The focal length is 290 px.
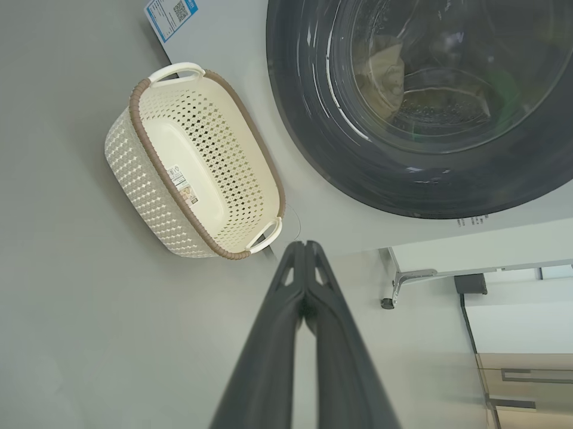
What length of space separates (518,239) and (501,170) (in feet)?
2.991

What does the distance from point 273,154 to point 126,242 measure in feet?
0.943

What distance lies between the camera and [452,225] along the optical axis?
1.513ft

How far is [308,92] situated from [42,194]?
15.31 inches

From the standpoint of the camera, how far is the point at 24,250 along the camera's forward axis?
0.355 metres

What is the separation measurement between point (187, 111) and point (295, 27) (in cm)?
25.4

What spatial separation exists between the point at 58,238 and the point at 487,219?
0.608 metres

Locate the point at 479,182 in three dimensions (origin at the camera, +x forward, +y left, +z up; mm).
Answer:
(388, -271, 45)

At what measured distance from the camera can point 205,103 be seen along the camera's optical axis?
0.530 meters

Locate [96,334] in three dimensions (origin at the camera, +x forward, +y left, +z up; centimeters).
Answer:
(39.7, 25.1, -16.0)

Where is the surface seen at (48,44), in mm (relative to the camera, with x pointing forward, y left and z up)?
(421, 350, 250)

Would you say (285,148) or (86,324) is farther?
(285,148)

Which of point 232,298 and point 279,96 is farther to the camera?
point 232,298

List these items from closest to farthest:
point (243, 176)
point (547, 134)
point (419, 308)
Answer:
point (547, 134) < point (243, 176) < point (419, 308)

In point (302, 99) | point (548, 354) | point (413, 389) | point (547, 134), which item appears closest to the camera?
point (547, 134)

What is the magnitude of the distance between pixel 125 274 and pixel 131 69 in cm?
36.2

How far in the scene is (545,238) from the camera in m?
0.999

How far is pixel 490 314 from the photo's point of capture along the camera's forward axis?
10.907 ft

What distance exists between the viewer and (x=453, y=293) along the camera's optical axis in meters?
3.076

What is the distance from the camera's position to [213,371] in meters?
0.528

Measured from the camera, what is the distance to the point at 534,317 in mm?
3103

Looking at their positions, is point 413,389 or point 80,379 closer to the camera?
point 80,379

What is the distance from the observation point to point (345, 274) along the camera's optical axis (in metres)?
1.034
